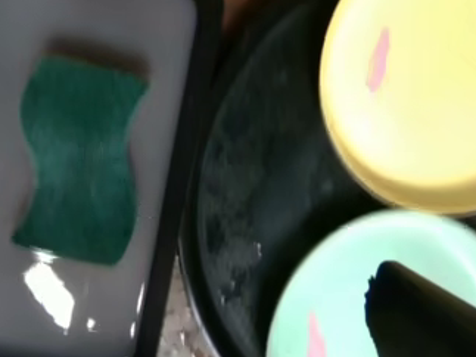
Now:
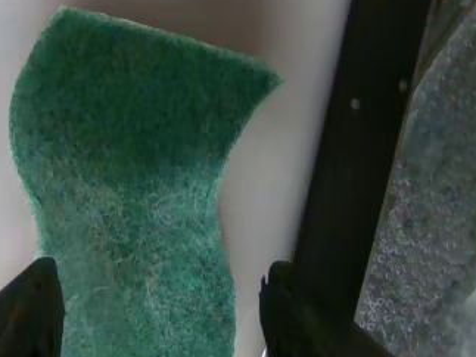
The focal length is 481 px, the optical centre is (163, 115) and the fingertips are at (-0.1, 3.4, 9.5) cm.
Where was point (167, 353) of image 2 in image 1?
[102, 221]
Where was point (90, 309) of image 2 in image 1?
[63, 201]
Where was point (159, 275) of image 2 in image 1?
[97, 184]
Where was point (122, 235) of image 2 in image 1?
[78, 165]
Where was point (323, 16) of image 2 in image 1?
[178, 53]
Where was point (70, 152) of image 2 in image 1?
[51, 126]
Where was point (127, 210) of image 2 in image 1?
[79, 153]
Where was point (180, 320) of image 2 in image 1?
[108, 205]
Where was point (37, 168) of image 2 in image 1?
[34, 134]
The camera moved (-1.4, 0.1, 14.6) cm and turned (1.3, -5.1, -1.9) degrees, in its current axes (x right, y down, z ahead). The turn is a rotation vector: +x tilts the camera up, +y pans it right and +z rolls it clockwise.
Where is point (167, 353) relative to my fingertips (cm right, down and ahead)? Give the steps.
Same point in image 1: (102, 221)
Lens distortion: small
Corrected for the turn = (102, 221) rotated by (-1.3, 5.1, 1.9) degrees = (141, 230)
Shift in y = 230 - 353 = -123 px
Pixels from centre = 230 - 115 = 115 px
Depth = (focal length × move down - pixels from centre × move ahead) / shift = (481 × 0.1 - 115 × 14.6) / (-123) = (48.1 - 1679) / (-123) = -1630.9 / (-123) = 13.3 cm
Right of the camera = (x - centre x) × depth / focal length = (167 - 163) × 13.3 / 481 = 0.1 cm
Down from the camera = (y - centre y) × depth / focal length = (353 - 115) × 13.3 / 481 = 6.6 cm
From the fingertips = (right, down, depth) - fingertips = (0.1, 6.6, 13.3) - (-0.1, 3.4, 9.5) = (0.2, 3.2, 3.8) cm
If I closed now, would that point be between the fingertips? no
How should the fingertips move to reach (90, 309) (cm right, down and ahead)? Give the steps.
Same point in image 1: (63, 201)
Lens distortion: small
Corrected for the turn = (63, 201) rotated by (-1.3, 5.1, 1.9) degrees = (104, 208)
Shift in y = 208 - 309 = -101 px
Pixels from centre = 208 - 115 = 93 px
Depth = (focal length × move down - pixels from centre × move ahead) / shift = (481 × 0.1 - 93 × 14.6) / (-101) = (48.1 - 1357.8) / (-101) = -1309.7 / (-101) = 13.0 cm
Right of the camera = (x - centre x) × depth / focal length = (90 - 163) × 13.0 / 481 = -2.0 cm
Down from the camera = (y - centre y) × depth / focal length = (309 - 115) × 13.0 / 481 = 5.2 cm
From the fingertips = (right, down, depth) - fingertips = (-2.0, 5.2, 13.0) - (-0.1, 3.4, 9.5) = (-1.9, 1.8, 3.5) cm
If I closed now, would that point be between the fingertips? no
